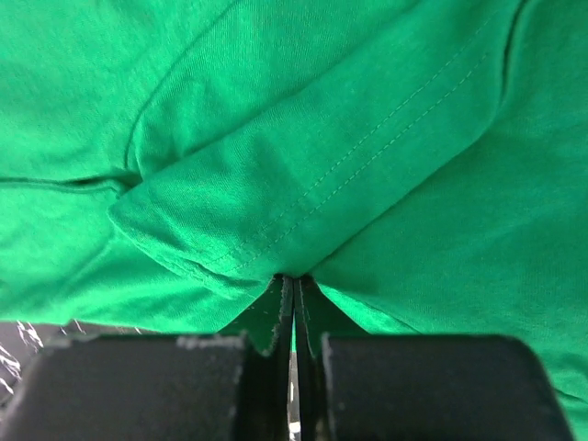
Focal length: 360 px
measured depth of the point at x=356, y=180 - 0.13 m
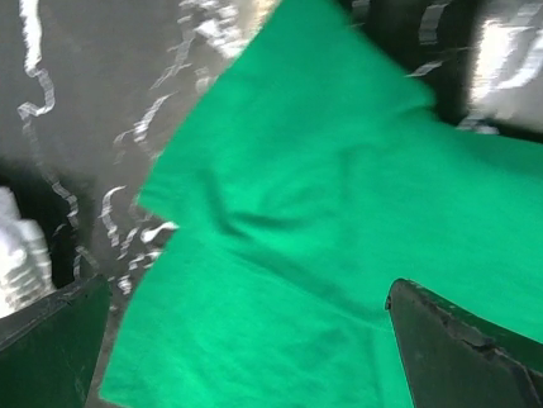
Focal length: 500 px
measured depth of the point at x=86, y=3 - 0.21 m
